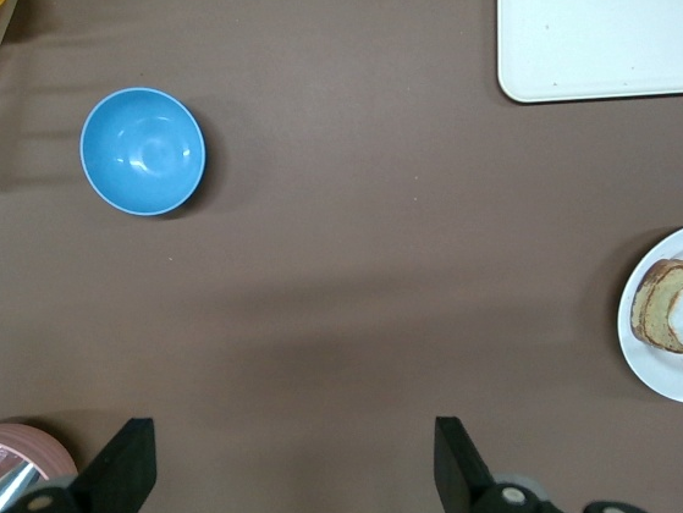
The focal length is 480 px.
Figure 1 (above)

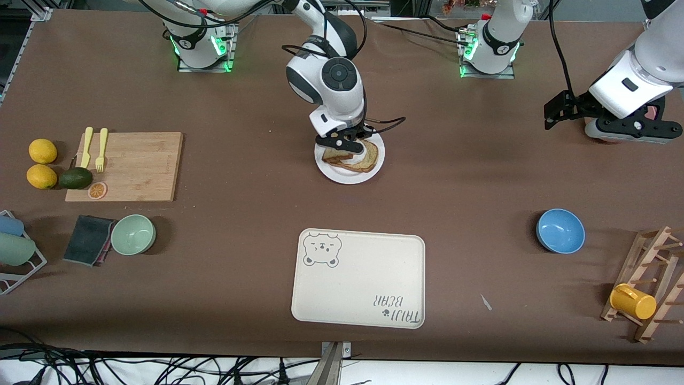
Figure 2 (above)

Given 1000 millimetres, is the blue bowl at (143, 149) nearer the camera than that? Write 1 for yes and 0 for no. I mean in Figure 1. 1
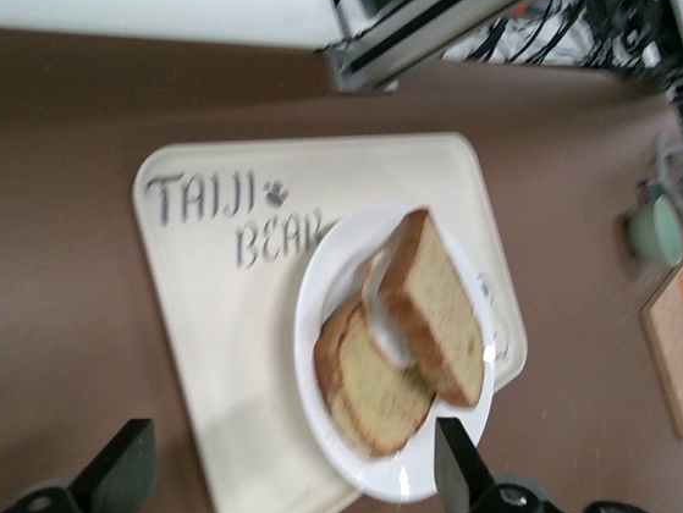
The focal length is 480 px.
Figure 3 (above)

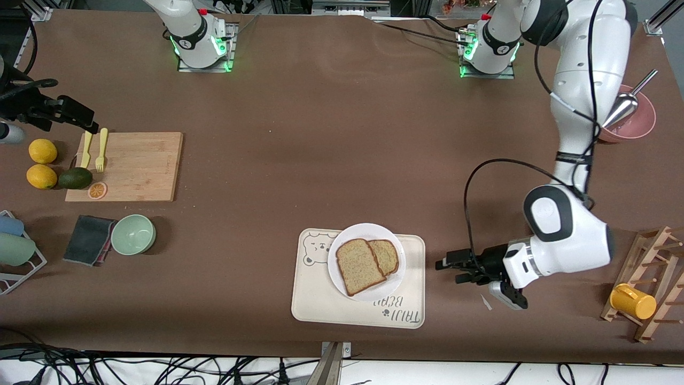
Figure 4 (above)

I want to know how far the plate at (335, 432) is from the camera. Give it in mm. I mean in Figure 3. About 317 millimetres.
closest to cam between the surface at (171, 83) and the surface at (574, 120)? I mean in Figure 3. It looks like the surface at (171, 83) is nearer.
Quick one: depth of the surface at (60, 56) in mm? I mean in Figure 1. 528 millimetres from the camera.
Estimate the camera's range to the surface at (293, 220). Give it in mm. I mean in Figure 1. Roughly 564 millimetres from the viewpoint.
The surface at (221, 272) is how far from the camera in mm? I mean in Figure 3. About 316 millimetres.
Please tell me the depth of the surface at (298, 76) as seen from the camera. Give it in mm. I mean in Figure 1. Estimated at 535 millimetres.
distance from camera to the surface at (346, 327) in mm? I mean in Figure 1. I'd say 587 millimetres.
